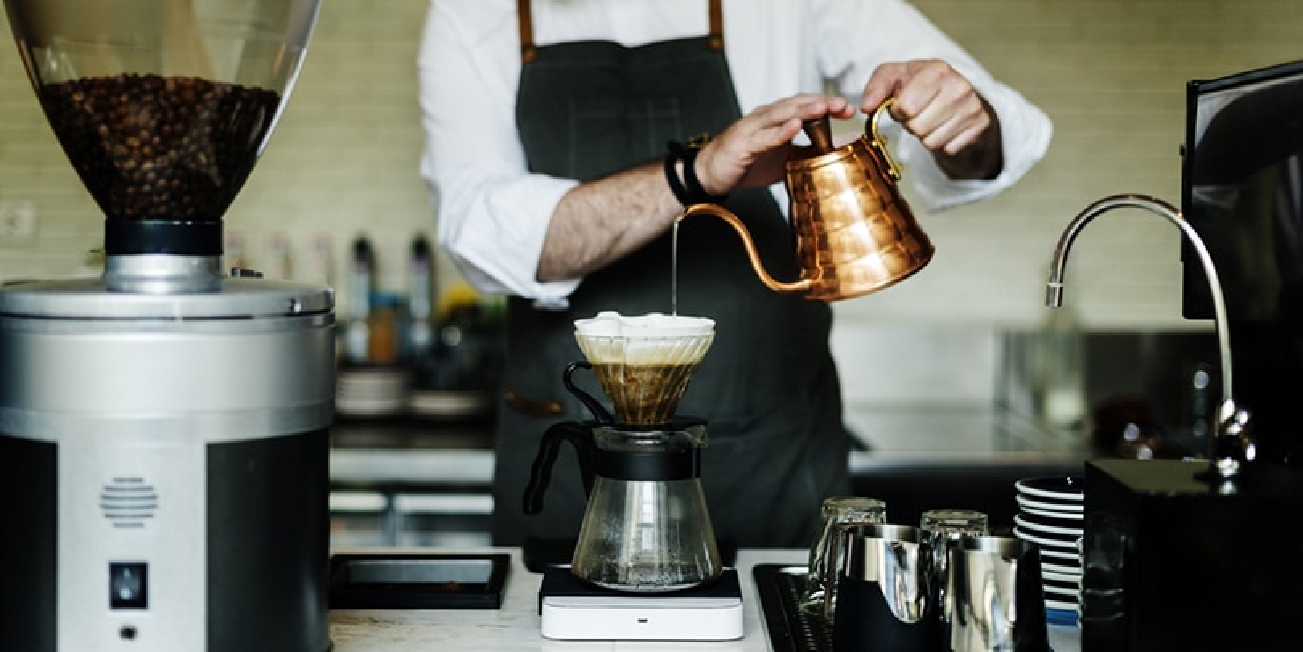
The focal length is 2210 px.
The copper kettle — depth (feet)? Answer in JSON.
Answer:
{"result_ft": 4.6}
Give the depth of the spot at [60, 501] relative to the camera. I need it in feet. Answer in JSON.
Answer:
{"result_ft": 4.1}
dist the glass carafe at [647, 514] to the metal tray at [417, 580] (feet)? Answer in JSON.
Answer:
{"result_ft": 0.8}
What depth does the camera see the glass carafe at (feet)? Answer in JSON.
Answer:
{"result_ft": 4.6}
